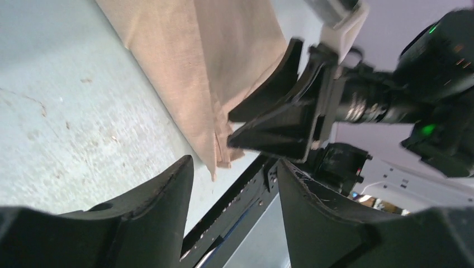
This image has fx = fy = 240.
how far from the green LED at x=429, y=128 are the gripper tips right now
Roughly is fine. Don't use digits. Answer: eight inches
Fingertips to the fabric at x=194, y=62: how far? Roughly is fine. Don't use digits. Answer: five inches
